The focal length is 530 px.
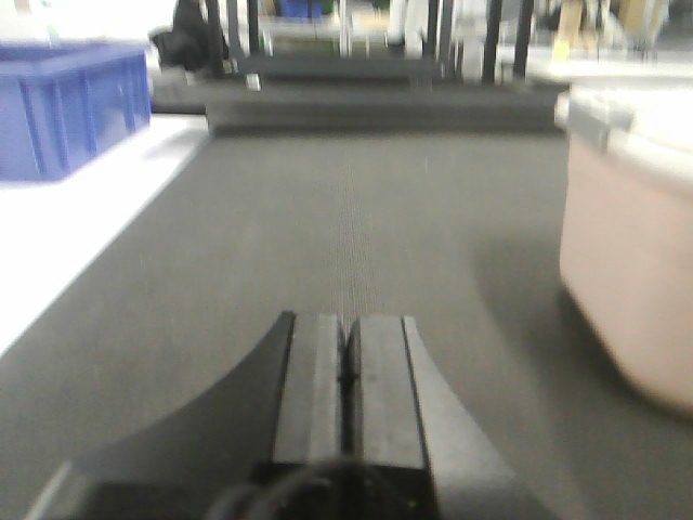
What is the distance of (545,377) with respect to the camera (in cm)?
34.4

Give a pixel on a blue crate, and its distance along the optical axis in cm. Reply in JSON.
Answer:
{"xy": [69, 103], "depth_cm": 75.2}

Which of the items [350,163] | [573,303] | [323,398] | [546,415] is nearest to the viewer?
[323,398]

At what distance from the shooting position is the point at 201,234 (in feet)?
1.829

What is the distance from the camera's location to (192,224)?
23.01 inches

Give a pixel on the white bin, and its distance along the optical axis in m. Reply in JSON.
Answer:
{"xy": [633, 238], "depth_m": 0.312}

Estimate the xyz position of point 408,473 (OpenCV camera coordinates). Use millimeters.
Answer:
(10, 31, 70)

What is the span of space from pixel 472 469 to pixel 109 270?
466mm

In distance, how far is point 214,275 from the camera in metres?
0.473

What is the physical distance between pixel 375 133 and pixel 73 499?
3.105ft

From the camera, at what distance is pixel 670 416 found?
0.305m

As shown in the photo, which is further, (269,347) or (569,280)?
(569,280)

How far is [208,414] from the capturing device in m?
0.078

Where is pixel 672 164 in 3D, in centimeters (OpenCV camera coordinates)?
(17.6, -3.8, 27.7)

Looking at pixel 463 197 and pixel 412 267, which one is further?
pixel 463 197

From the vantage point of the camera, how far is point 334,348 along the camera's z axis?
0.327ft

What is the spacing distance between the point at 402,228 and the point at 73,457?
380 millimetres

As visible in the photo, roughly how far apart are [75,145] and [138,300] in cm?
44.2

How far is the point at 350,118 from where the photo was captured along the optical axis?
99.9cm
